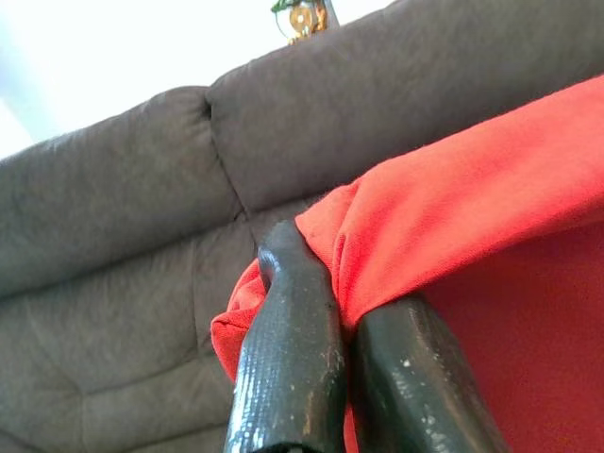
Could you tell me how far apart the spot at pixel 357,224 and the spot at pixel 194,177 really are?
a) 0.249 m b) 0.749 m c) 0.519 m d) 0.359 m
c
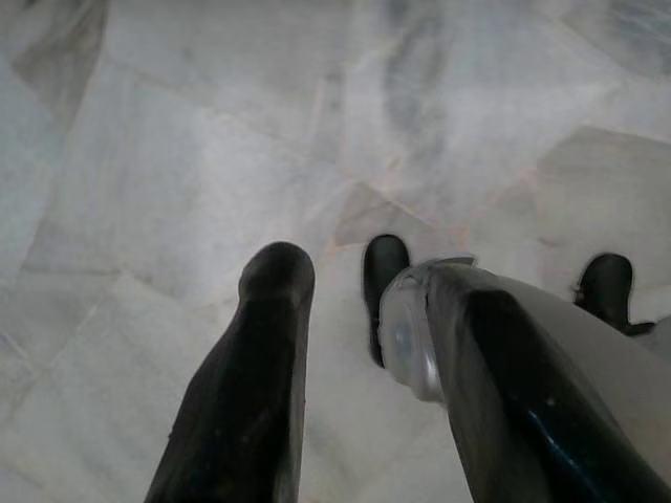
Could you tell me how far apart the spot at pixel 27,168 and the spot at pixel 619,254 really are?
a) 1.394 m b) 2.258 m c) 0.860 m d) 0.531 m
c
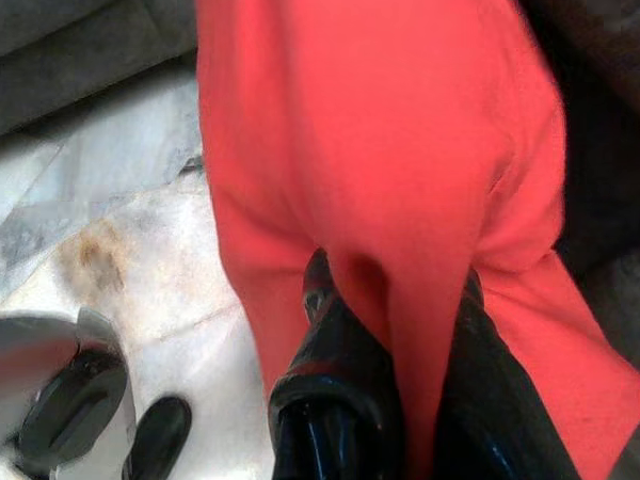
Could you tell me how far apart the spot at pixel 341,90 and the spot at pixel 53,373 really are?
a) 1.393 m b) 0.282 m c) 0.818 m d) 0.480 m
b
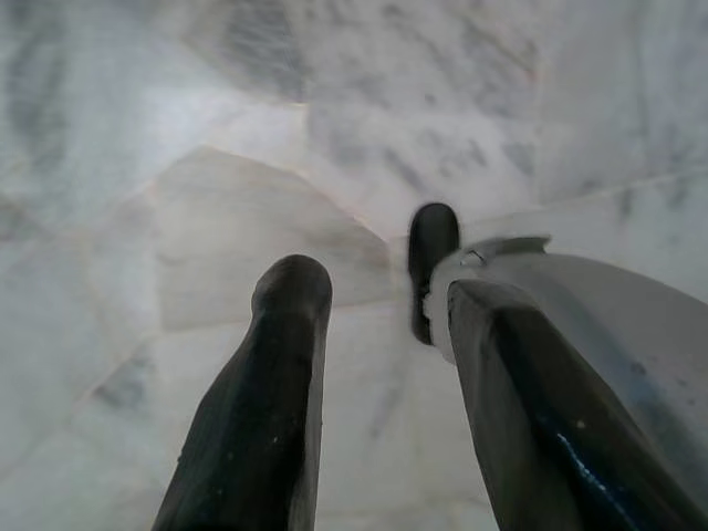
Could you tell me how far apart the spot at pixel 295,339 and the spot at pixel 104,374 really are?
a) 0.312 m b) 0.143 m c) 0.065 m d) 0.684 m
d
